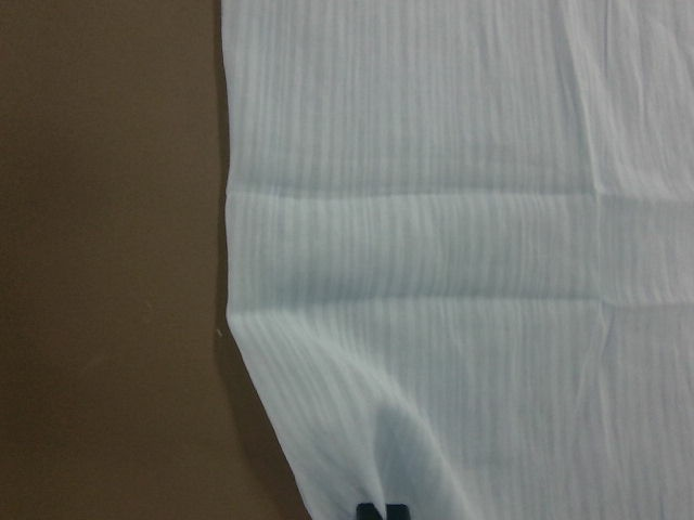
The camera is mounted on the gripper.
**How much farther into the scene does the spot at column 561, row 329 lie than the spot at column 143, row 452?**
About 2.8 centimeters.

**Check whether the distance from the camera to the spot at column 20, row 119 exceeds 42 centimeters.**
No.

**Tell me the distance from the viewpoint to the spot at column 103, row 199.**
About 17.4 centimeters.

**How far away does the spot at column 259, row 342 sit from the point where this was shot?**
About 17.2 centimeters.

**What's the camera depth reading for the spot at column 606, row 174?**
About 20.4 centimeters.

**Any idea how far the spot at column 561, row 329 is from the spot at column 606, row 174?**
About 6.7 centimeters.

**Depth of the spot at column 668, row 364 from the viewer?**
About 19.5 centimeters.

